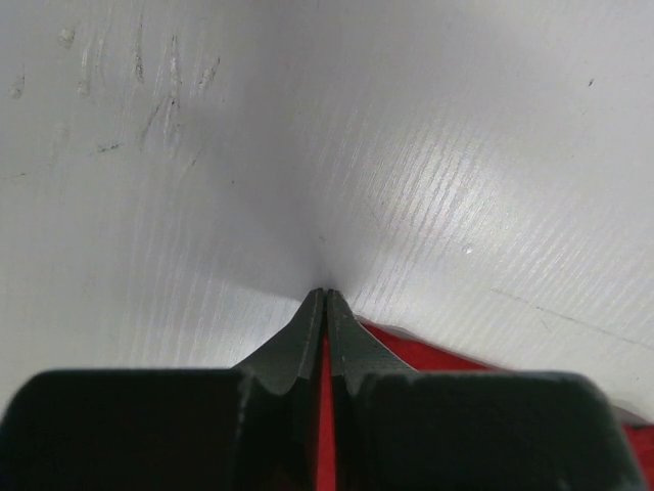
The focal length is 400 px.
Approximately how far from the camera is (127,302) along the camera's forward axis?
0.508 ft

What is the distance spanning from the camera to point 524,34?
0.380ft

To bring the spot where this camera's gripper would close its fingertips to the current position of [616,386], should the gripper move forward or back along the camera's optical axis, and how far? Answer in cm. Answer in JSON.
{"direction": "forward", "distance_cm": 2.4}

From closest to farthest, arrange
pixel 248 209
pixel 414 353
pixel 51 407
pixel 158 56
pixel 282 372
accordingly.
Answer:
pixel 51 407
pixel 282 372
pixel 158 56
pixel 248 209
pixel 414 353

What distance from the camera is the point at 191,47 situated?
0.384 feet

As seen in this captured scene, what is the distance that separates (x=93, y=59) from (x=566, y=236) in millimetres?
166

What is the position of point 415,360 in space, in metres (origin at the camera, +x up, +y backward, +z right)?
(-0.044, -0.162, 0.035)

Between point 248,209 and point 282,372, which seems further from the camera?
point 248,209

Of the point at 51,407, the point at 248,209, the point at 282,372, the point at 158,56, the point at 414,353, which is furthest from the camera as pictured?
the point at 414,353

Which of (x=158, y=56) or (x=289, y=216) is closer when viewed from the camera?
(x=158, y=56)

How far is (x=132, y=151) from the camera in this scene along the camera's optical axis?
5.12 inches

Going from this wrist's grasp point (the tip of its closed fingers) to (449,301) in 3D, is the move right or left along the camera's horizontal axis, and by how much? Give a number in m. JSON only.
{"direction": "right", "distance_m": 0.048}

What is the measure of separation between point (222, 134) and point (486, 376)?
0.12 m

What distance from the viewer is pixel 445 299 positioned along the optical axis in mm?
155

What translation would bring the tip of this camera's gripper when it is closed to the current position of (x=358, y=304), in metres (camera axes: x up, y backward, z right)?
(-0.003, -0.006, 0.013)

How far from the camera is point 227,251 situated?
0.15 m

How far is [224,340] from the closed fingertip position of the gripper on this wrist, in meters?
0.05

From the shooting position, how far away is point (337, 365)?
80 mm

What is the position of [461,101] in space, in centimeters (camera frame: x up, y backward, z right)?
(4.7, -12.4, 4.1)

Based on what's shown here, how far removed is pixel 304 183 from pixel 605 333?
0.14m

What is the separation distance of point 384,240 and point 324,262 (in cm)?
2.3

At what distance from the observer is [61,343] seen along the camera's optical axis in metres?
0.16

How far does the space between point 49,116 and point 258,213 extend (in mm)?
71

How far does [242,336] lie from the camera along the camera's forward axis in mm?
162

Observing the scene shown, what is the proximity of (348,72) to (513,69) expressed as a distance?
1.95 inches

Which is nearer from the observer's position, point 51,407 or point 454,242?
point 51,407

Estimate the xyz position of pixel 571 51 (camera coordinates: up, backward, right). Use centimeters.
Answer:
(5.9, -11.8, 7.2)
